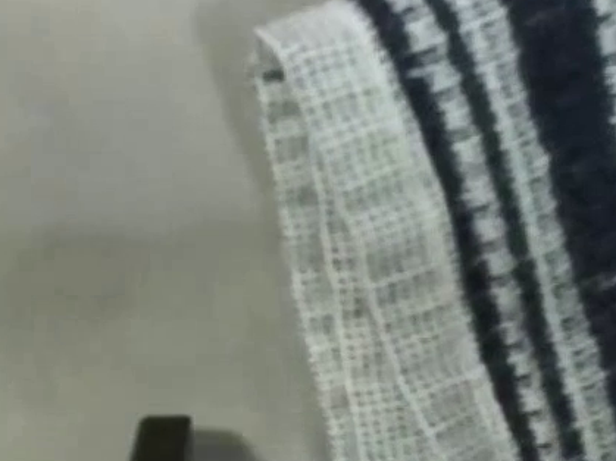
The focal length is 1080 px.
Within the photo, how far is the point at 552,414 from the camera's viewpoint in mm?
167

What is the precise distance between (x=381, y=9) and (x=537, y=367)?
59 millimetres

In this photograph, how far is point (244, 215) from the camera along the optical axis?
0.17 meters

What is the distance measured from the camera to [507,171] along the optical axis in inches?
6.19

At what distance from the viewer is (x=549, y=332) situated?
165 millimetres

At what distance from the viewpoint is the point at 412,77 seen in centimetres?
15.1

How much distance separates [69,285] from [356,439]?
1.97 inches

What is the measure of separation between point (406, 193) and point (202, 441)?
0.05 m

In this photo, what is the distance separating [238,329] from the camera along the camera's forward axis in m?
0.17

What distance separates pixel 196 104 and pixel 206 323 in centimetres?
3.3

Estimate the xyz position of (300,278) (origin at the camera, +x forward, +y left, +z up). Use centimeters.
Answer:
(16.5, 0.1, -0.7)

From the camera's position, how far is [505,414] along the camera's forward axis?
0.17m

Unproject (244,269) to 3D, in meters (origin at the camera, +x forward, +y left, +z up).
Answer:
(0.166, 0.010, -0.006)

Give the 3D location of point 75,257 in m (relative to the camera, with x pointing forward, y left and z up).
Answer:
(0.159, 0.034, -0.004)

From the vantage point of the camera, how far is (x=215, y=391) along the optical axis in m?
0.17

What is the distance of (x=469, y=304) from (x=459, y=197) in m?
0.02

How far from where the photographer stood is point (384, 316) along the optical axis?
156 mm
